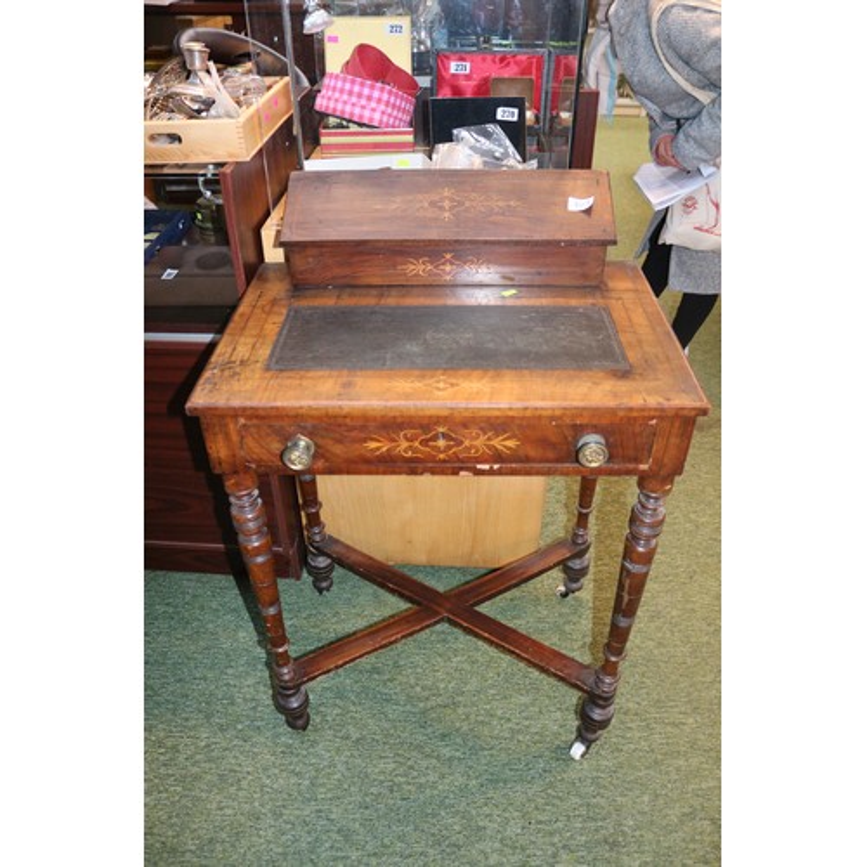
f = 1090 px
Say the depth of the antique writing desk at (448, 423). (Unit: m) ~1.28 meters
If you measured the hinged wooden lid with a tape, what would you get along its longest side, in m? ~0.42 meters
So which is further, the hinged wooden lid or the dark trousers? The dark trousers
